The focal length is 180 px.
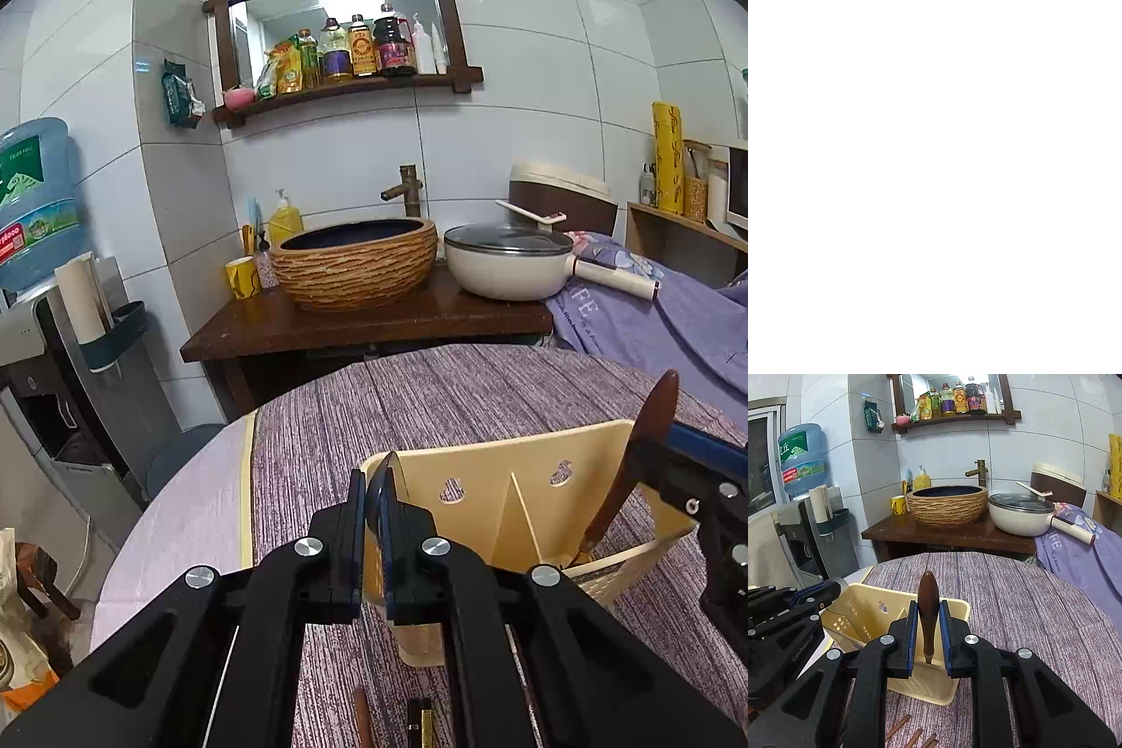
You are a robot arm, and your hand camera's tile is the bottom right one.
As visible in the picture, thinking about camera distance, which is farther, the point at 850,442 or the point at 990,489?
the point at 990,489

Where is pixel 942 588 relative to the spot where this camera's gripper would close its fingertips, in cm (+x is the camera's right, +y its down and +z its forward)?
(2.3, 2.9, 28.7)

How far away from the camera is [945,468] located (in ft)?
3.189

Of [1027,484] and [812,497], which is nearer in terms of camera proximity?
[812,497]

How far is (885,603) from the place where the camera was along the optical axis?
0.196 metres

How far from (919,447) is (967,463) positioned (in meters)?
0.329

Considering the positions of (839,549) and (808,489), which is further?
(839,549)

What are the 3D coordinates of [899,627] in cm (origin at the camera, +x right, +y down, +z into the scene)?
(-1.9, 3.6, 9.1)

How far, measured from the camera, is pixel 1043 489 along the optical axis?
2.101 feet

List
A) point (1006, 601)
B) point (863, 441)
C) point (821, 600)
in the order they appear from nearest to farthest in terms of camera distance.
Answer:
1. point (821, 600)
2. point (1006, 601)
3. point (863, 441)

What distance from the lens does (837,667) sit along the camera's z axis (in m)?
0.055

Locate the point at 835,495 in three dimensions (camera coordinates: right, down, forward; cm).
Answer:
(-54.0, -36.3, 80.9)

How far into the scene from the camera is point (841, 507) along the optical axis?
0.863 metres

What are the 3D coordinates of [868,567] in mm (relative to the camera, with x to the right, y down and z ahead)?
(-200, 21, 507)

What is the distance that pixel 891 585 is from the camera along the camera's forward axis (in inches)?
17.06

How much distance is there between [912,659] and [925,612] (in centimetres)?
4.8

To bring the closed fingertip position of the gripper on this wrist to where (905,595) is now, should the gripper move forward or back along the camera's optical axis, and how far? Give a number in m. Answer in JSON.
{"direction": "forward", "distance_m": 0.050}

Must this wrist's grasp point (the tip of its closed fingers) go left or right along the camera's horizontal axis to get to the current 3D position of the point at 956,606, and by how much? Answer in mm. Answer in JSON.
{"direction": "right", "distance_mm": 25}

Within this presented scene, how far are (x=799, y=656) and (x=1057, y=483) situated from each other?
0.901m

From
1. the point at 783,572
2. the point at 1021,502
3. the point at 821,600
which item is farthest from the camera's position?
the point at 783,572

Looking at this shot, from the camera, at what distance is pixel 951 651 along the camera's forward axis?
7.2cm

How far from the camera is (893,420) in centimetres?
86.9

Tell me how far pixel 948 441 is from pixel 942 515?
0.565m

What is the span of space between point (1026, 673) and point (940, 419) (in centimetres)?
106.0

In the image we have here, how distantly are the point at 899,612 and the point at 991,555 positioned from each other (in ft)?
1.297

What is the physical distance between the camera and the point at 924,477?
99.2cm

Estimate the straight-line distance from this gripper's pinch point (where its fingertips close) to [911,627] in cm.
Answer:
4.0
